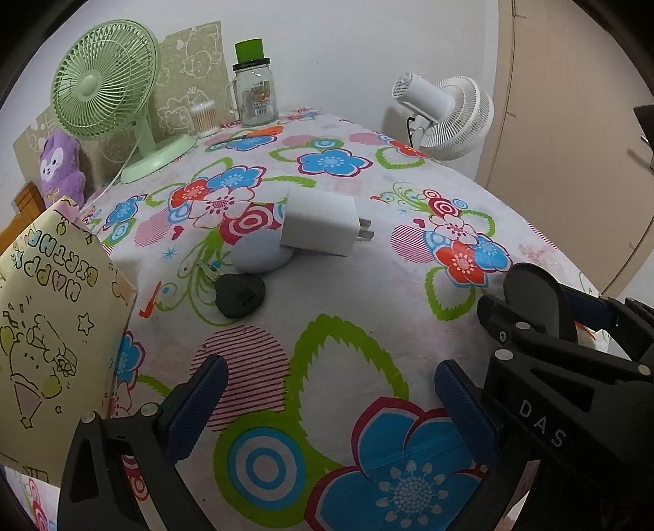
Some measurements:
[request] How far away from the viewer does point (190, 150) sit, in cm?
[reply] approximately 36.2 centimetres
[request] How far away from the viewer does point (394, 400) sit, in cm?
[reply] approximately 10.4 centimetres
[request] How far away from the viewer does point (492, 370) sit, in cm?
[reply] approximately 6.8 centimetres
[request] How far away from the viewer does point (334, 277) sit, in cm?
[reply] approximately 15.2 centimetres
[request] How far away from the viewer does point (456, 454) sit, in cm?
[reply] approximately 8.4 centimetres
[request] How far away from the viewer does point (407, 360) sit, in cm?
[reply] approximately 11.7 centimetres
